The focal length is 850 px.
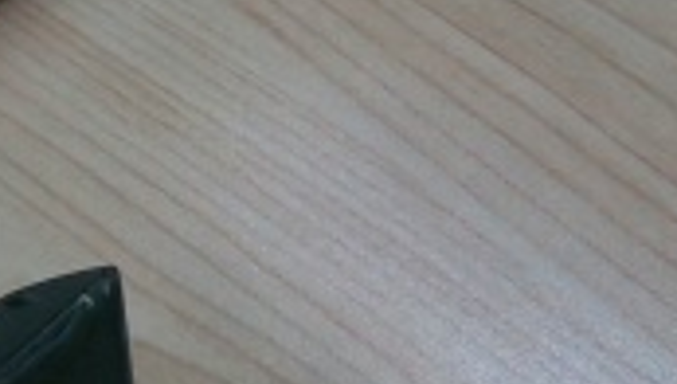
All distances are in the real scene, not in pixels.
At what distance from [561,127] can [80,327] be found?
75 mm

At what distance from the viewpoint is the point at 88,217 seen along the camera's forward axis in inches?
5.15

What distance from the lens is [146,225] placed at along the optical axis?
12.8 cm

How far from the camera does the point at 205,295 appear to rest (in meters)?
0.120

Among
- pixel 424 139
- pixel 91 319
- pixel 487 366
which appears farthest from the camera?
pixel 424 139

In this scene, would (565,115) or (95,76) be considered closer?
(565,115)

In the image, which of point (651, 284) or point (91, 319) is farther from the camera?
point (651, 284)

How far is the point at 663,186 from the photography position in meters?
0.116

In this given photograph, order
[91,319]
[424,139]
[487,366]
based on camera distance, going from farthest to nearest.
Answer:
[424,139]
[487,366]
[91,319]

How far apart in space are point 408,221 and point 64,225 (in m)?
0.050

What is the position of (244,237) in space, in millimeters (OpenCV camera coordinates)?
(-13, 7, 124)

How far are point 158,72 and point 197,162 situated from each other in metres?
0.020

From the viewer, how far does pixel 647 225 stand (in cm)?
11.3

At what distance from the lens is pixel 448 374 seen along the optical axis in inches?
4.24

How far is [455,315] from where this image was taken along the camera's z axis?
0.366ft

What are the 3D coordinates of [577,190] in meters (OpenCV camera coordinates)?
(0.034, 0.000, 0.118)

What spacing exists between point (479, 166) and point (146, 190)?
0.162 ft

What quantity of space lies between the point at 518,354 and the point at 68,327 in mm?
56

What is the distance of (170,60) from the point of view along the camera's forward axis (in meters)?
0.145

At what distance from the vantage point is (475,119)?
0.128 metres

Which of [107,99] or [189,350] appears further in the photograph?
[107,99]

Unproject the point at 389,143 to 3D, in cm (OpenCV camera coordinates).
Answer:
(0.8, -0.7, 12.9)
